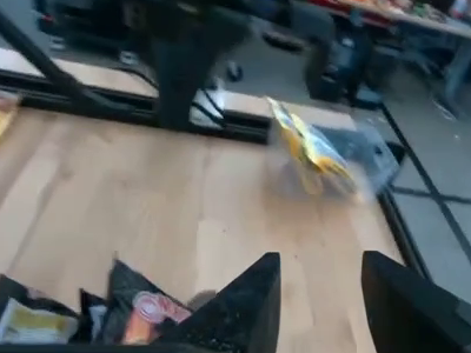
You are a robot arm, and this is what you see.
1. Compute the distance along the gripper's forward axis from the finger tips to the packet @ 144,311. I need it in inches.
Roughly 4.9 inches
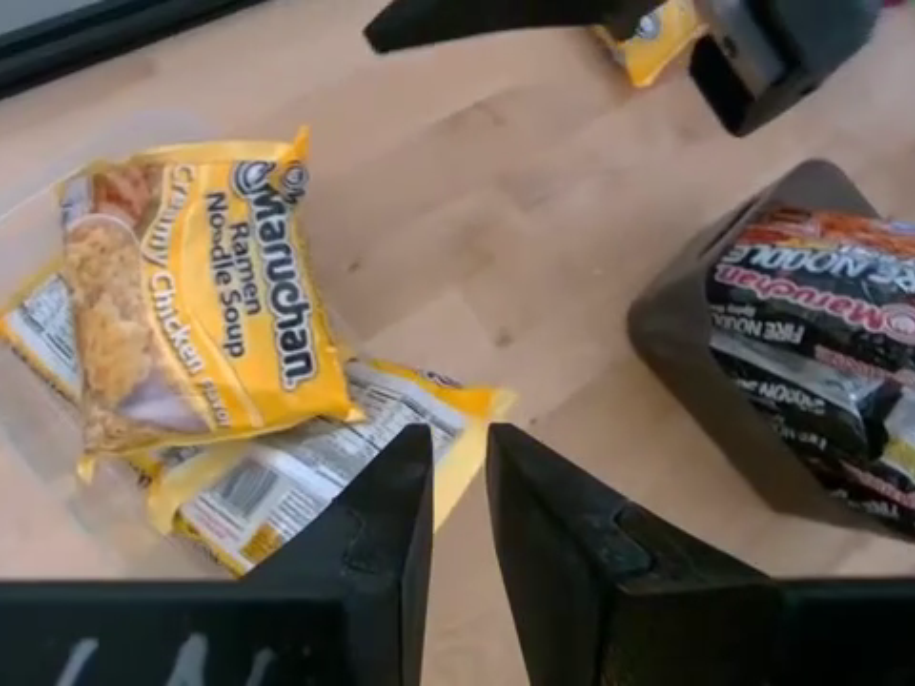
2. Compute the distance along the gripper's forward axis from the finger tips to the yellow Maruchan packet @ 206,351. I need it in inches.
Roughly 5.4 inches
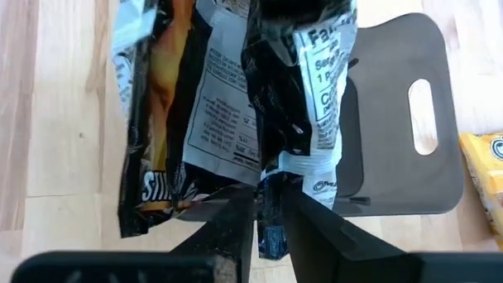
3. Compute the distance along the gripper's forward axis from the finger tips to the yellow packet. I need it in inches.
Roughly 5.9 inches
